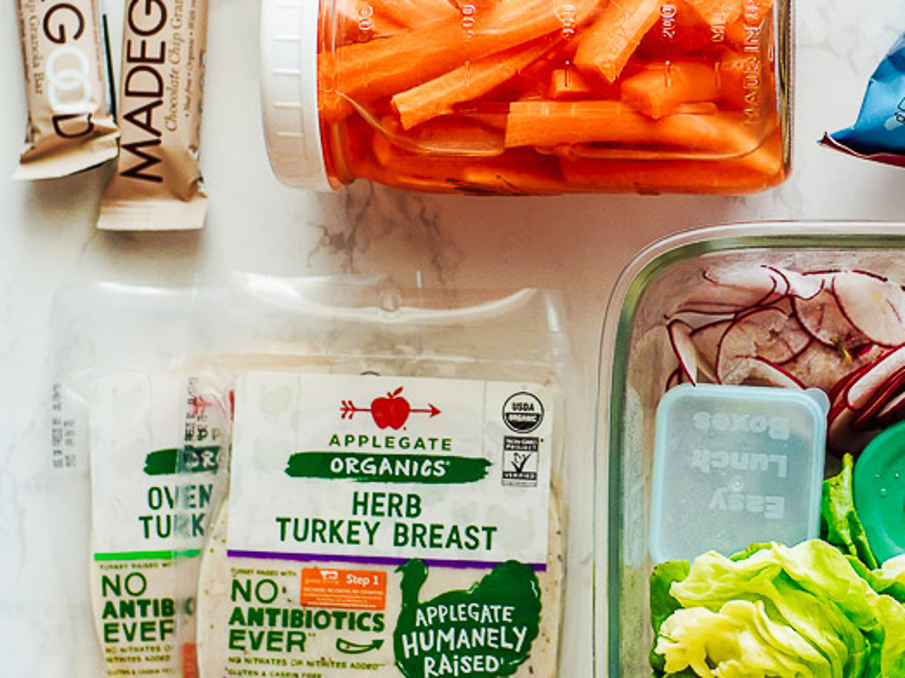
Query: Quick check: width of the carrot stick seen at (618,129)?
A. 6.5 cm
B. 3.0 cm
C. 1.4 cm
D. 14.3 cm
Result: C.
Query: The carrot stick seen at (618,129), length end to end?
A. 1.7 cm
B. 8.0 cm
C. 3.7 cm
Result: B.
